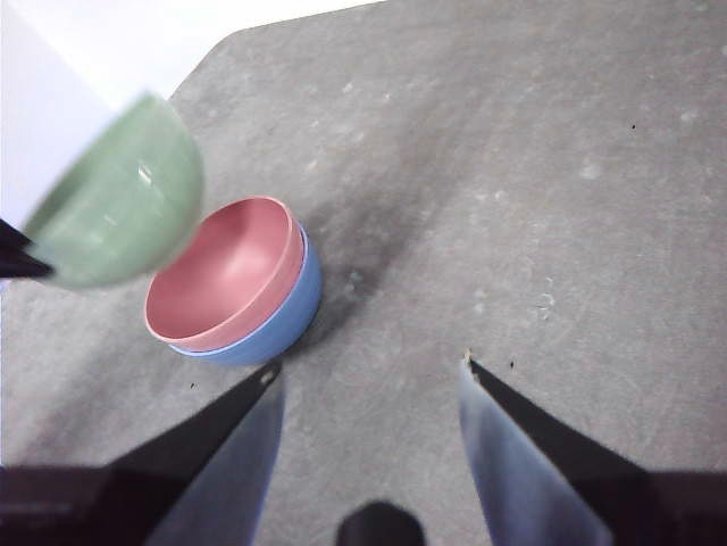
Q: How far do the arm's fingertips sit from the red bowl at [235, 273]? (Unit: millimeters) Digits only.
A: 386
Q: How far do the arm's fingertips sit from the blue bowl at [286, 324]? (Unit: millimeters) Digits only.
A: 268
Q: How far do the arm's fingertips sit from the green bowl at [119, 215]? (Unit: millimeters) Digits only.
A: 248
